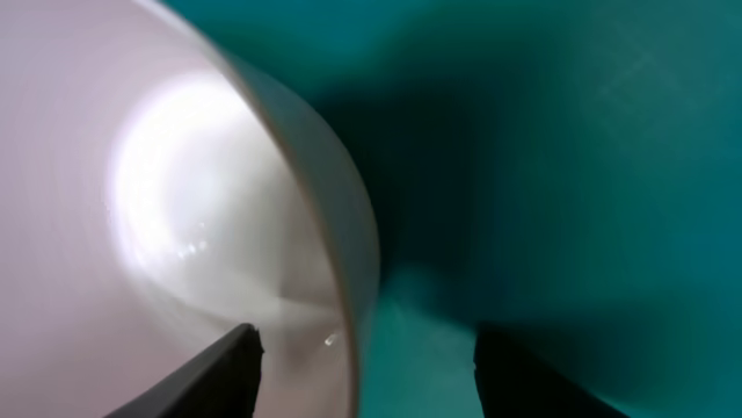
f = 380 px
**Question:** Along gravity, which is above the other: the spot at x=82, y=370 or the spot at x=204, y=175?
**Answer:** the spot at x=82, y=370

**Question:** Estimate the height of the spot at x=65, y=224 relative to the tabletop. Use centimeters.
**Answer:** 2.1cm

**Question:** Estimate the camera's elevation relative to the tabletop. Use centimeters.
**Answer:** 9.6cm

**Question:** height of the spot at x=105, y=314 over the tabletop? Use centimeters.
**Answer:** 1.8cm

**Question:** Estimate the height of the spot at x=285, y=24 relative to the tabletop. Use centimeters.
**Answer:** 0.0cm

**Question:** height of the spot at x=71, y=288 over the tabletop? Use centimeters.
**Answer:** 2.2cm

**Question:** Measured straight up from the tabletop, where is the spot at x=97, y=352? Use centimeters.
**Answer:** 2.2cm

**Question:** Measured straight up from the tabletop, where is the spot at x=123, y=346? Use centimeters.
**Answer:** 1.8cm

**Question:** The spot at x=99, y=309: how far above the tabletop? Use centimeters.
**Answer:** 1.8cm

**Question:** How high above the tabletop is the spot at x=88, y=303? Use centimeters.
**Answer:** 2.0cm

